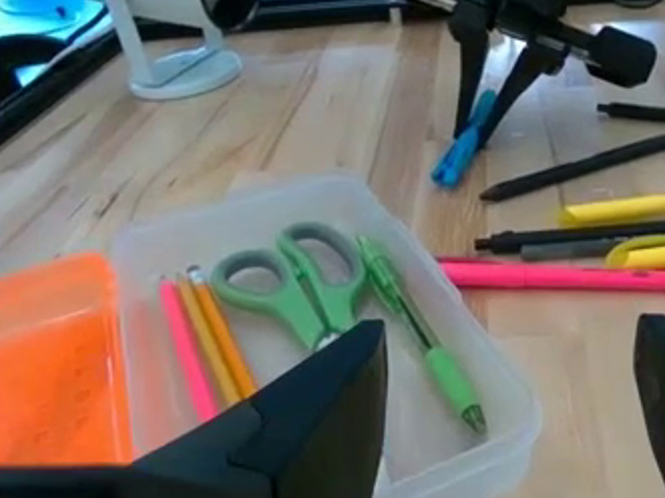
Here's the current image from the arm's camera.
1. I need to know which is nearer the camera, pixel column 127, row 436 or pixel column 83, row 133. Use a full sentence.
In this photo, of pixel column 127, row 436 and pixel column 83, row 133, the one closer to the camera is pixel column 127, row 436.
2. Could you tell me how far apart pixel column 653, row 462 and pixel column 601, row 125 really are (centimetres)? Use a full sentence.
The distance of pixel column 653, row 462 from pixel column 601, row 125 is about 28.2 cm.
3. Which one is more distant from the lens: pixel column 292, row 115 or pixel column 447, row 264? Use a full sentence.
In this photo, of pixel column 292, row 115 and pixel column 447, row 264, the more distant one is pixel column 292, row 115.
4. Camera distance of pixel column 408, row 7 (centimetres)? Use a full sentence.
Seen from the camera, pixel column 408, row 7 lies at a depth of 68.8 cm.
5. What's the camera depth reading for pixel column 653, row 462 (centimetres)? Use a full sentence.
From the lens, pixel column 653, row 462 is about 22.6 cm away.
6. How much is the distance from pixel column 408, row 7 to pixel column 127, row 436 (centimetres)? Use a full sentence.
The distance from pixel column 408, row 7 to pixel column 127, row 436 is 54.5 cm.
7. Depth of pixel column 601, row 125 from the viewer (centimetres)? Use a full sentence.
Measured from the camera, pixel column 601, row 125 is 44.0 cm away.
